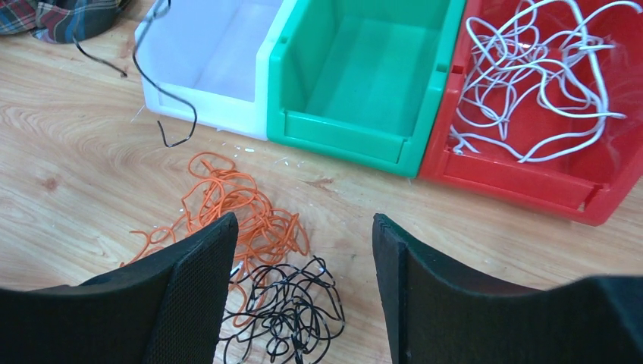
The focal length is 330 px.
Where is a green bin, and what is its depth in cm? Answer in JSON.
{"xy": [360, 57], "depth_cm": 31.6}
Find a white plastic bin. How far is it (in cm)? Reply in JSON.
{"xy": [206, 47], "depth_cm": 32.9}
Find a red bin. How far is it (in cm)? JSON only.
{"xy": [575, 186], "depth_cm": 20.4}
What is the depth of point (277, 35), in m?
0.238
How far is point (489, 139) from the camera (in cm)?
26.2
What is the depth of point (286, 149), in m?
0.292
